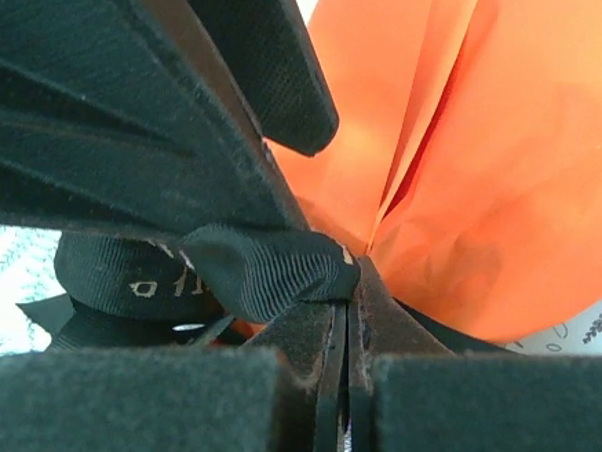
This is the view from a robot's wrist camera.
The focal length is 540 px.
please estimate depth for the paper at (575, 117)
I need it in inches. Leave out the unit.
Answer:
5.8
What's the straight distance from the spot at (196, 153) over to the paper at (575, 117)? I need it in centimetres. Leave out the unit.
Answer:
11.2
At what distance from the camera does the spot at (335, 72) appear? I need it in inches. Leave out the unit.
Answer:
7.5
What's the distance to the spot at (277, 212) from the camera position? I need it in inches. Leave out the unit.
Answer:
4.2
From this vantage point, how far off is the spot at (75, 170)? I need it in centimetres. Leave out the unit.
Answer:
10.1
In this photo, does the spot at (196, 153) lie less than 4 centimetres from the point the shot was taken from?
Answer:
no
